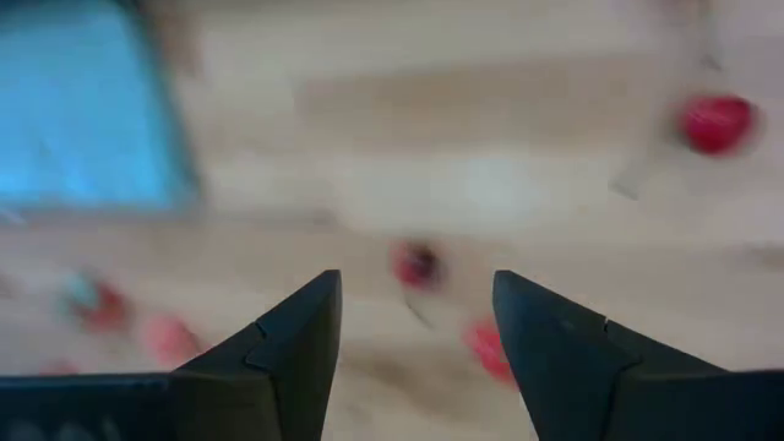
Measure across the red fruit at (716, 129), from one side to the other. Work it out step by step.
Actual size: about 2.3 cm
Edges: (716, 96), (716, 154)
Apparent size = 154 - 96 = 58 px
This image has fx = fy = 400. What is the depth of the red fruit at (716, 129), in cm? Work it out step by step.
Distance = focal length * actual size / apparent size = 400 * 2.3 / 58 = 15.9 cm
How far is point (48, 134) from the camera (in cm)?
27.0
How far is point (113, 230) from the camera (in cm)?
29.4
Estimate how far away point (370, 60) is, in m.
0.192
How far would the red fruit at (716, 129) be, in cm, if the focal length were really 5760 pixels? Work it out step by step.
Distance = focal length * actual size / apparent size = 5760 * 2.3 / 58 = 228.4 cm
